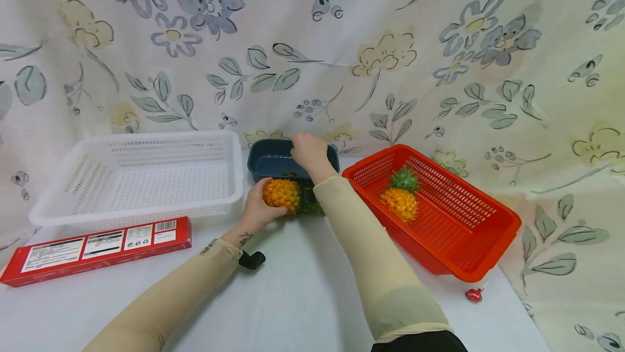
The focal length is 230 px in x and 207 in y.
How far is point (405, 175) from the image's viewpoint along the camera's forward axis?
23.74 inches

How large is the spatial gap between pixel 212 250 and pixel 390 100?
1.759 ft

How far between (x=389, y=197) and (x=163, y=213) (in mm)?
495

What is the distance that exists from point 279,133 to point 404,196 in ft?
1.27

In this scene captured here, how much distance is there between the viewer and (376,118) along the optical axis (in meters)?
0.62

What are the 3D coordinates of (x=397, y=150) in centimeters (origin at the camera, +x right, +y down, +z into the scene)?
(24.1, -8.3, 65.5)

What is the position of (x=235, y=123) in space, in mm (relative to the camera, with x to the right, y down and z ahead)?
(-210, -159, 616)

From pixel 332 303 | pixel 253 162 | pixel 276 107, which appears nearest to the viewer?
pixel 332 303

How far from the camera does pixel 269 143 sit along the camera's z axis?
70.9cm

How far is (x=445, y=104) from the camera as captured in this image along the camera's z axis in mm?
624

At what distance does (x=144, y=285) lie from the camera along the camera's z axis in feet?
1.31

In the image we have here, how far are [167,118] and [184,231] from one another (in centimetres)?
36.3

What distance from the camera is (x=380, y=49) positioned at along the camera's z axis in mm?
476

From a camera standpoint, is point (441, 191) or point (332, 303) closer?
point (332, 303)

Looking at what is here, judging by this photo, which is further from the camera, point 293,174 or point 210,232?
point 293,174

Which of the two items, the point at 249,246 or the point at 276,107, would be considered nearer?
the point at 249,246

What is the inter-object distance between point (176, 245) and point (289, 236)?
228 mm

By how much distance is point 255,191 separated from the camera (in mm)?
485

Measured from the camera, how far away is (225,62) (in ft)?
1.62

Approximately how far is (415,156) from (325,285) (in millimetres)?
448

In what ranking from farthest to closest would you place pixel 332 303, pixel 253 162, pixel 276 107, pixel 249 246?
pixel 253 162
pixel 276 107
pixel 249 246
pixel 332 303

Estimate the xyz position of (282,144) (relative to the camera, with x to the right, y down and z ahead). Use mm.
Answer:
(-93, -110, 706)

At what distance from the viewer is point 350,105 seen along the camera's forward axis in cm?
58.5
